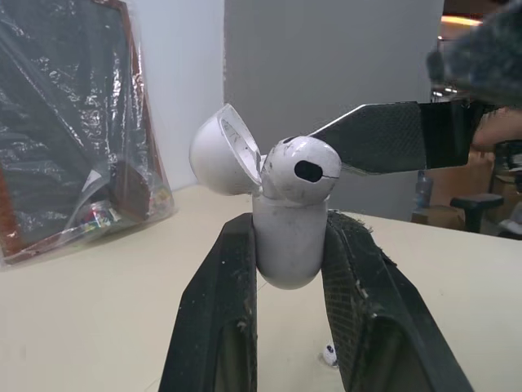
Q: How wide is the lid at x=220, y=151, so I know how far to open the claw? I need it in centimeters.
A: 1.8 cm
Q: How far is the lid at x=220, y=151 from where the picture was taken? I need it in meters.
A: 0.076 m
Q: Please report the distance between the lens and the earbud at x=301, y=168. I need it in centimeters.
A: 7.1 cm
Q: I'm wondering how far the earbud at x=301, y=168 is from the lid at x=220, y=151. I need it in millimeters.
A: 20 mm
